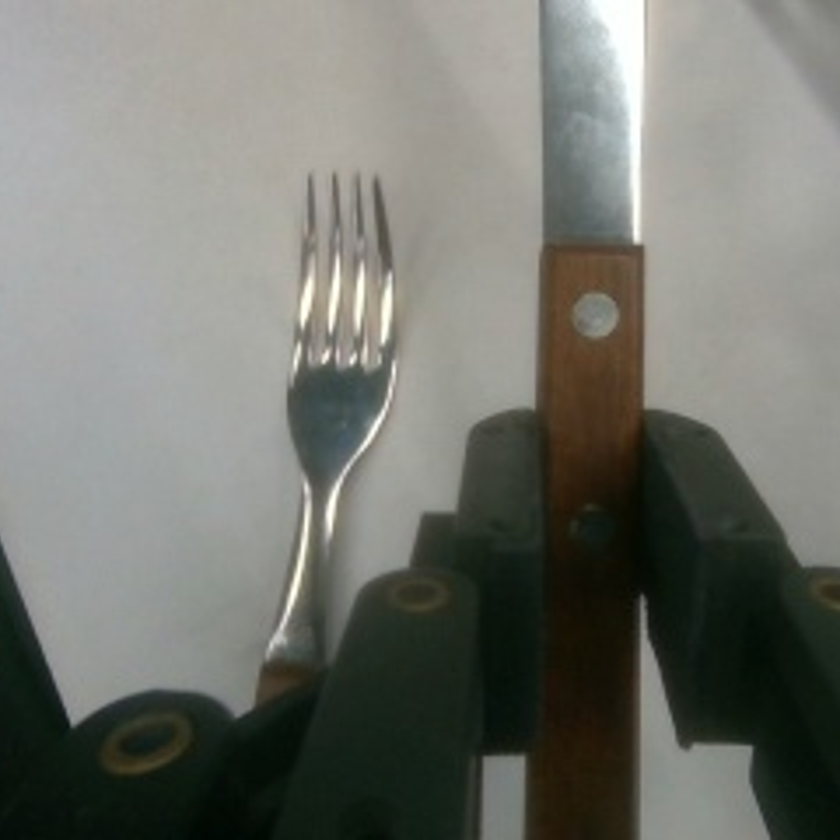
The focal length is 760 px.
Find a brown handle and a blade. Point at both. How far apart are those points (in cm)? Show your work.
Brown handle: at (589, 358), depth: about 8.5 cm
Blade: at (589, 78), depth: about 8.5 cm
Difference across the image: about 3.1 cm
Depth difference = 8.5 - 8.5 = 0.0 cm
Straight-line distance = sqrt(difference across the image^2 + depth difference^2) = sqrt(3.1^2 + 0.0^2) = 3.1 cm
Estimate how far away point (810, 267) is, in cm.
17.8
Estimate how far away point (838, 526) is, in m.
0.164
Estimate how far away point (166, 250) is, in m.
0.185
